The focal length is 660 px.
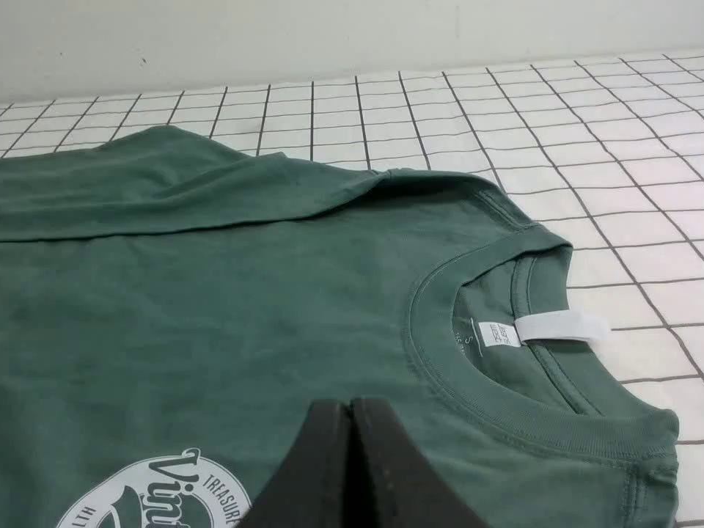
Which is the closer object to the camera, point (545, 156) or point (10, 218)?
point (10, 218)

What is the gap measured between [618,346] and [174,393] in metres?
0.231

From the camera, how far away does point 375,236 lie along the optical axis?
0.455 m

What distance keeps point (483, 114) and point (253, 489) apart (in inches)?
17.84

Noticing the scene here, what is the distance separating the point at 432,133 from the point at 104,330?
348 millimetres

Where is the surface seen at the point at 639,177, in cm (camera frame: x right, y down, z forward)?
(21.6, -6.5, 51.2)

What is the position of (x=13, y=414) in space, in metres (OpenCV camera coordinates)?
(-0.170, 0.076, 0.328)

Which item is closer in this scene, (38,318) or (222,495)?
(222,495)

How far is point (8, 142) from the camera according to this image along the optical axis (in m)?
0.639

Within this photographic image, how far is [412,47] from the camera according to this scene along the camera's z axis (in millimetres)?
741

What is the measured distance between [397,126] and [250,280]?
0.872ft

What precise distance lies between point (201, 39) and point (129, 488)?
55.5cm

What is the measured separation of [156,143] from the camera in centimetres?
56.7

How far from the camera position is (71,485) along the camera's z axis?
0.954ft

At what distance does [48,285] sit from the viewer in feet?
1.391

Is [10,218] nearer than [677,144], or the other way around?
[10,218]

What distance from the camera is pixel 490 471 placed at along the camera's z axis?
0.285 metres

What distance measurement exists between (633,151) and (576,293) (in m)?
0.215

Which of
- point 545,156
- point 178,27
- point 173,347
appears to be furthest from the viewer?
point 178,27

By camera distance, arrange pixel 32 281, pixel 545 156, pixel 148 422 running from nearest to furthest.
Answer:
pixel 148 422 < pixel 32 281 < pixel 545 156

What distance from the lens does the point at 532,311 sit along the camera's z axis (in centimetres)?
37.0

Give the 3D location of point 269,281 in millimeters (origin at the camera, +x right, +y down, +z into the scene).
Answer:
(-52, 11, 416)

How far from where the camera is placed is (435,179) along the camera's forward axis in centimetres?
48.4
